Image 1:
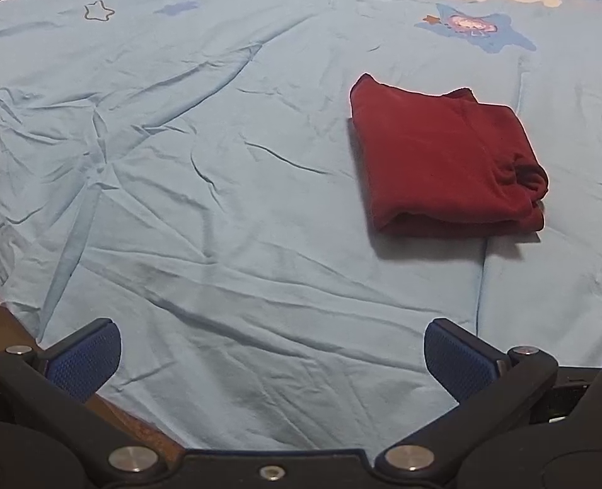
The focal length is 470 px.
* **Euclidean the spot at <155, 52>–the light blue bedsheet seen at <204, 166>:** 35.0 cm
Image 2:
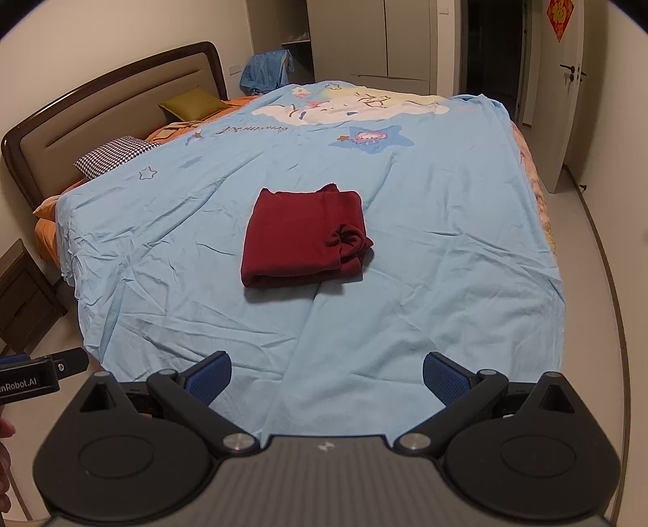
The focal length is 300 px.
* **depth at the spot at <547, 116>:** 172.6 cm
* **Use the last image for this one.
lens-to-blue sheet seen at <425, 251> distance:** 54.9 cm
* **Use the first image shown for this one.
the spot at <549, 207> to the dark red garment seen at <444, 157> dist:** 16.1 cm
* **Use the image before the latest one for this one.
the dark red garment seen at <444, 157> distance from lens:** 53.3 cm
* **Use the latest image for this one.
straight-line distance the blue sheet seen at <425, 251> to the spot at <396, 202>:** 17.1 cm
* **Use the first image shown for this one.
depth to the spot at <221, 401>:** 41.6 cm
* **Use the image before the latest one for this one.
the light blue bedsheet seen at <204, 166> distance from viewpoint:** 56.0 cm
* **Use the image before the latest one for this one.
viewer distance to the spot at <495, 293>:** 45.6 cm
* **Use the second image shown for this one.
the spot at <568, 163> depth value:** 200.7 cm
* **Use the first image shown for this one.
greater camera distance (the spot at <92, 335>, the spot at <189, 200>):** the spot at <189, 200>
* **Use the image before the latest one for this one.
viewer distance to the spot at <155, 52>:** 76.5 cm
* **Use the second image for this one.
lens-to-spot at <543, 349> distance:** 39.5 cm
